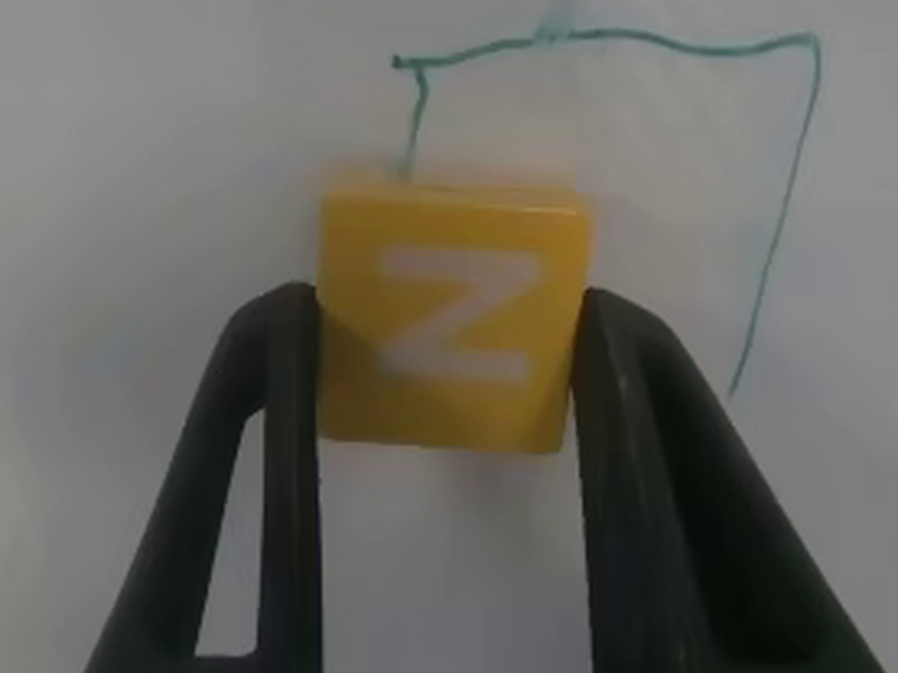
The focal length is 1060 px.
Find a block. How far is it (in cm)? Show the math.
Location: (450, 261)
Edges: (441, 444), (459, 191)
Size in the image = sqrt((459 - 441)^2 + (444 - 191)^2) = 254 px
True size: about 3.1 cm
Depth = focal length * true size / size in the image = 1060 * 3.1 / 254 = 12.9 cm
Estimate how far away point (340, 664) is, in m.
0.170
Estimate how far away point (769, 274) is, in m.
0.138
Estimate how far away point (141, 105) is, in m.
0.133
